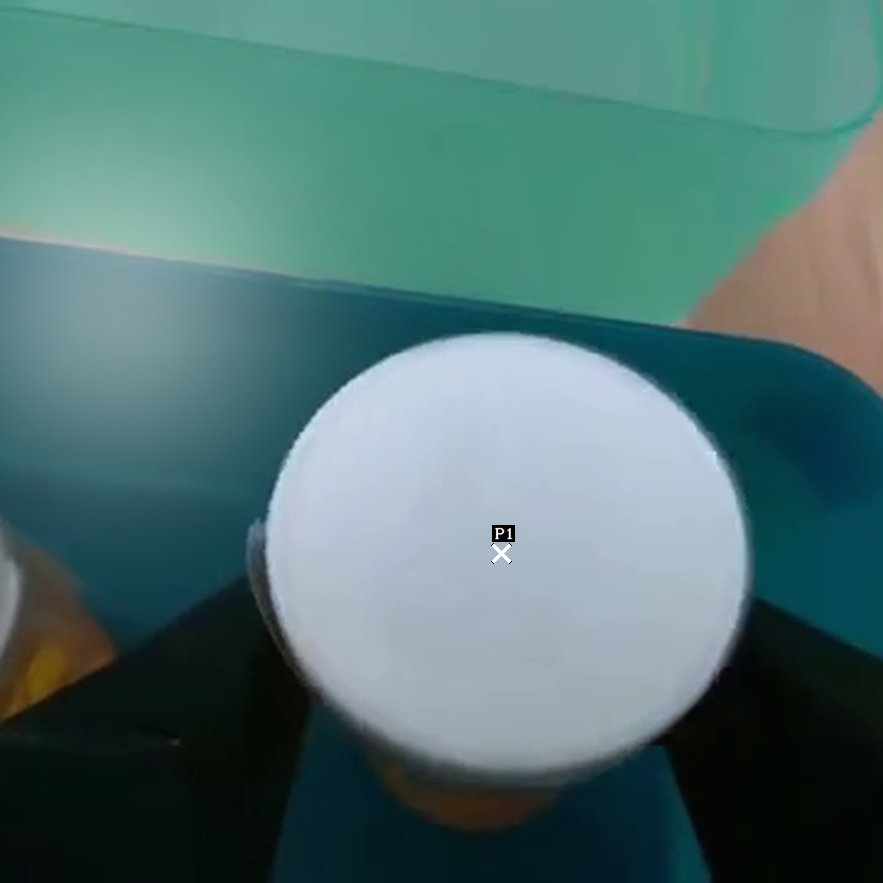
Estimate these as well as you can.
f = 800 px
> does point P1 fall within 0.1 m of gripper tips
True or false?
True
